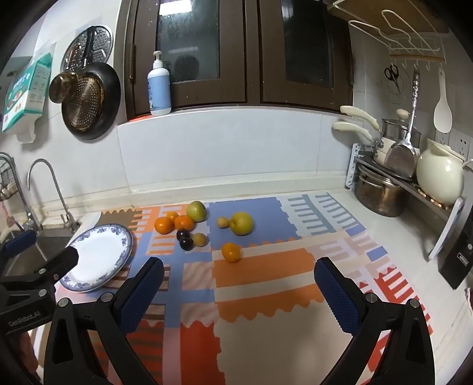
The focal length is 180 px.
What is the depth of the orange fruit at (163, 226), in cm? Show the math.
Real span ~ 3.9 cm
Endpoints: (160, 217), (166, 234)
Span in pixels = sqrt((166 - 160)**2 + (234 - 217)**2) = 18 px
Depth = focal length * real span / span in pixels = 180 * 3.9 / 18 = 39.0 cm
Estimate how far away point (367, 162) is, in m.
0.442
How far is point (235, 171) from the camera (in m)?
0.508
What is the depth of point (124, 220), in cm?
42.5
